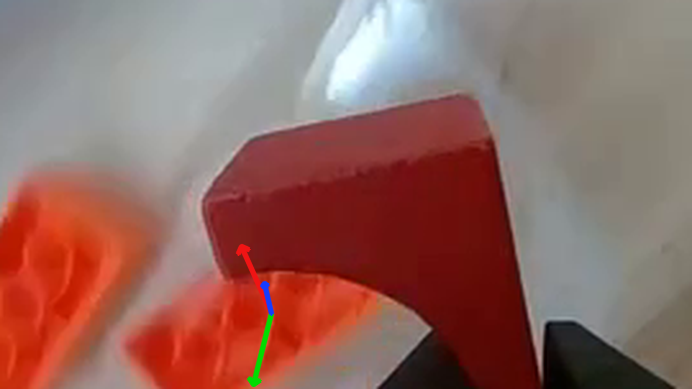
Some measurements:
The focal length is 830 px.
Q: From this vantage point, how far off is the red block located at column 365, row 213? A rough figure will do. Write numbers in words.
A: seventy-nine millimetres
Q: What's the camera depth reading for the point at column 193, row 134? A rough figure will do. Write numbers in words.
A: two hundred thirty-one millimetres
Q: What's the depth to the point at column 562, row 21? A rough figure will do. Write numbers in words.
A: two hundred eleven millimetres
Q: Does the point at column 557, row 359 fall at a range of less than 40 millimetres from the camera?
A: no
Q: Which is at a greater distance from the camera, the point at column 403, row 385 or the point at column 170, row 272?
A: the point at column 170, row 272
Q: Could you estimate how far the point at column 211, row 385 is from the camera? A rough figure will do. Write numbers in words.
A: two hundred thirteen millimetres
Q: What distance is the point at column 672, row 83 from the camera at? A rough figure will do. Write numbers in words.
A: two hundred nine millimetres
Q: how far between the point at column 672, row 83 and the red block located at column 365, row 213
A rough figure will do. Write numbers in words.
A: one hundred fifty-six millimetres
